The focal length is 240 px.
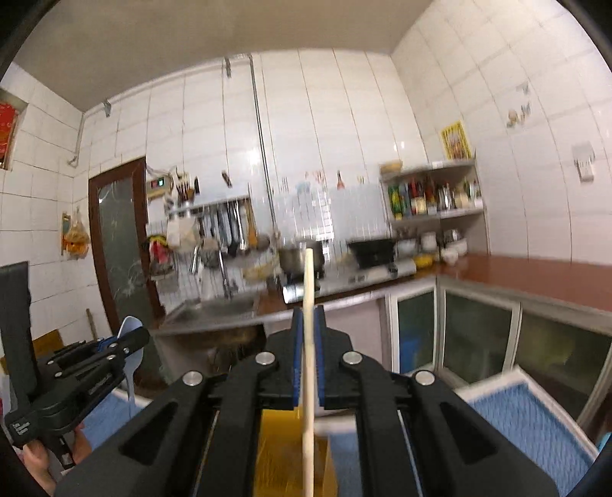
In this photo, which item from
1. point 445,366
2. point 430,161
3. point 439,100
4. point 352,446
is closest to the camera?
point 352,446

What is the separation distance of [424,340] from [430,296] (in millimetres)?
265

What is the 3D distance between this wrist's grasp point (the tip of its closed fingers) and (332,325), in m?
1.048

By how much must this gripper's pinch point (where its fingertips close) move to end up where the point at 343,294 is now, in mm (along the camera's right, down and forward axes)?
(174, 169, 965)

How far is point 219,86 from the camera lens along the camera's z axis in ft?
4.756

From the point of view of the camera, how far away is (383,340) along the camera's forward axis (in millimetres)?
1163

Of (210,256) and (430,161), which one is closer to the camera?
(210,256)

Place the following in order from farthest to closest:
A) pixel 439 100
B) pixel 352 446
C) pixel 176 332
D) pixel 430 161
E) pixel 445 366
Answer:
pixel 430 161 > pixel 439 100 > pixel 445 366 > pixel 176 332 > pixel 352 446

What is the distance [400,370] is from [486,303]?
637mm

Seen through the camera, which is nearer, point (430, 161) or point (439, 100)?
point (439, 100)

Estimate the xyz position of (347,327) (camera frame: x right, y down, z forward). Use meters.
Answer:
(0.209, 0.385, 1.128)

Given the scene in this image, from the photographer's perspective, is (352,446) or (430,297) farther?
(430,297)

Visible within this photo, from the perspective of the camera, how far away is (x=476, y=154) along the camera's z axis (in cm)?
119.0

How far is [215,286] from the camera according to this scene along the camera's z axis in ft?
4.848

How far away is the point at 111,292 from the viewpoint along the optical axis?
1418 mm

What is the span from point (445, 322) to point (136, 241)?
2119 mm

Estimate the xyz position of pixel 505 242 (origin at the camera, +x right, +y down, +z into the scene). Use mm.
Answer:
(1273, -53, 1107)

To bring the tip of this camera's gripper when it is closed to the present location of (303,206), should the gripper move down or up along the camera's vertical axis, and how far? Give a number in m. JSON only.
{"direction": "up", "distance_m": 0.343}

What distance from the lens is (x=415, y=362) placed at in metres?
1.163

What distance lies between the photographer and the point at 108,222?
4.545 feet

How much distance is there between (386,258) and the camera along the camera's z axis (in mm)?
1270

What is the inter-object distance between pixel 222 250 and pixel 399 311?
1.078 meters

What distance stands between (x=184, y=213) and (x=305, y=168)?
0.883 meters

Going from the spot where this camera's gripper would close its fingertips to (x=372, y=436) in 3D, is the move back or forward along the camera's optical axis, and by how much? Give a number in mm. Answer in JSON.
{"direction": "back", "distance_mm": 85}

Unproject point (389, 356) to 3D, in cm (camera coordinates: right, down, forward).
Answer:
(45.1, 57.5, 113.3)

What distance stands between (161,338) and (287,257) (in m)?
0.788

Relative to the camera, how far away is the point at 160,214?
1.441 m
